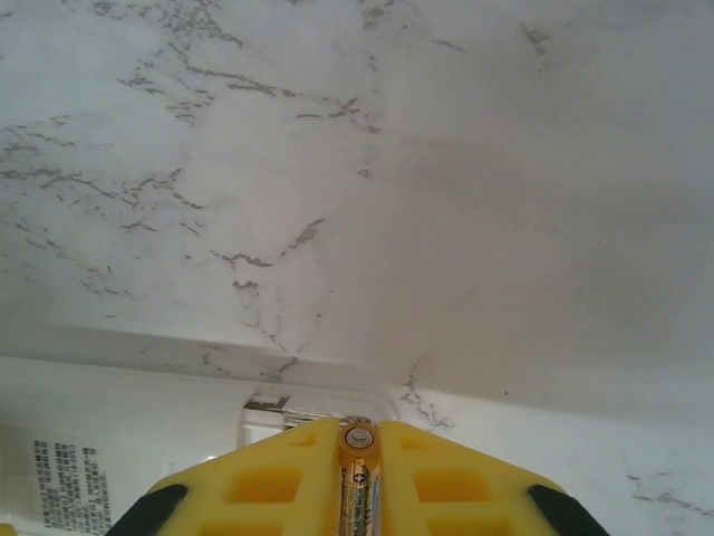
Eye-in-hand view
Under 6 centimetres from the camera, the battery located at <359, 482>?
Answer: no
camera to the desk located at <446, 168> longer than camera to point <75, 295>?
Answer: no
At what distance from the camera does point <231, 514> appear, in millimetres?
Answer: around 57 millimetres
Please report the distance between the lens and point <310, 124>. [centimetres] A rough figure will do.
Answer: around 10 centimetres
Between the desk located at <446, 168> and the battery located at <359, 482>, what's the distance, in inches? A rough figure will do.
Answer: around 3 inches
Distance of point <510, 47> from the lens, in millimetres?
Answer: around 91 millimetres
